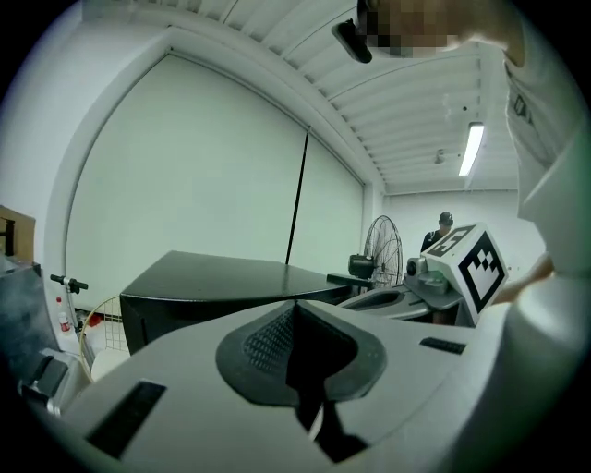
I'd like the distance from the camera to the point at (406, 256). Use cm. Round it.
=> I'd say 262 centimeters.
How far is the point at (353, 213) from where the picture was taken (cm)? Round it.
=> Depth: 228 centimeters.
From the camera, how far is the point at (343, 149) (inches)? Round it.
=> Somewhere near 70 inches.
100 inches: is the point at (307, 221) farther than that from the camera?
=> No.
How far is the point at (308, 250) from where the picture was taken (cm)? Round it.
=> Depth: 155 centimeters.
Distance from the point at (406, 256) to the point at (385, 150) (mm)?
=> approx 2261 millimeters
